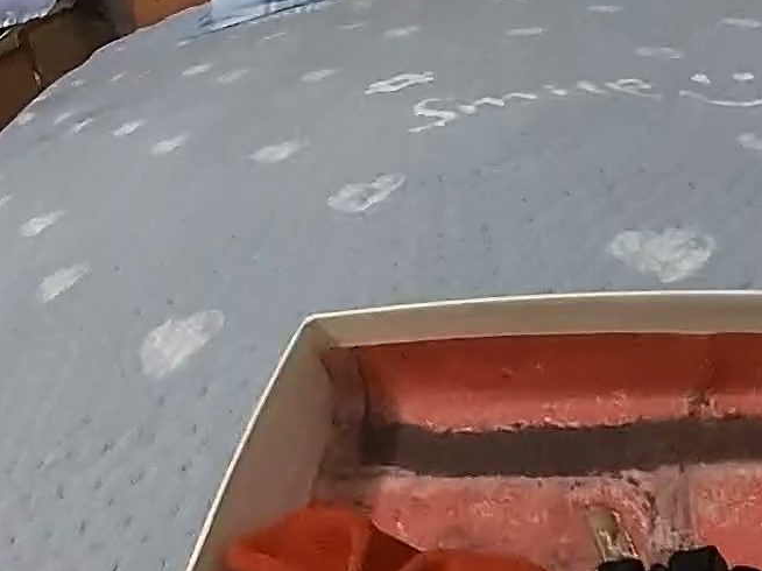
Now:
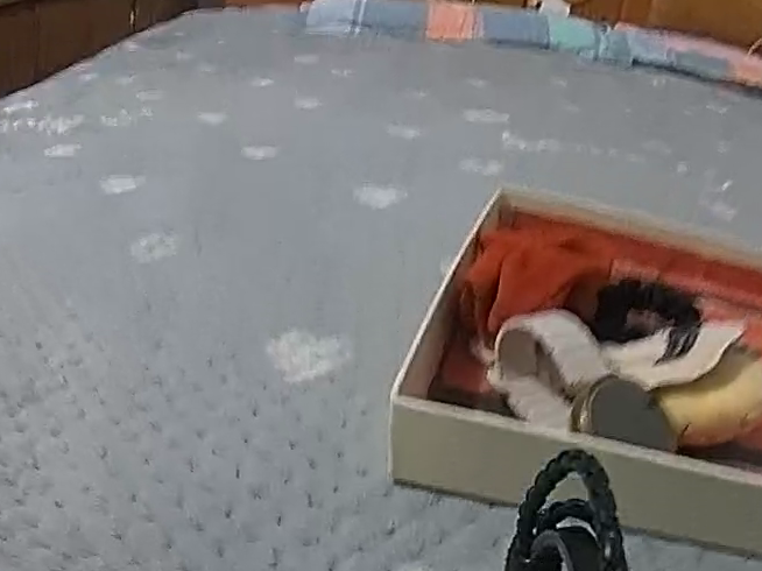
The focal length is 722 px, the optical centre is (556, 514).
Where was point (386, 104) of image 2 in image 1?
[260, 110]
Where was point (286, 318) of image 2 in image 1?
out of view
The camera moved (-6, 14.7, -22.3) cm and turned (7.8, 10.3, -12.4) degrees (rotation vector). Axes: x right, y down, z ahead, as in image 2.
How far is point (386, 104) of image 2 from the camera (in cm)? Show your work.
Same point in image 1: (260, 110)
Lens distortion: too large to triangulate
Depth ≈ 68.5 cm
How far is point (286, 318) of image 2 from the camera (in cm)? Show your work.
Same point in image 1: out of view, so can't triangulate
Depth ≈ 31.5 cm
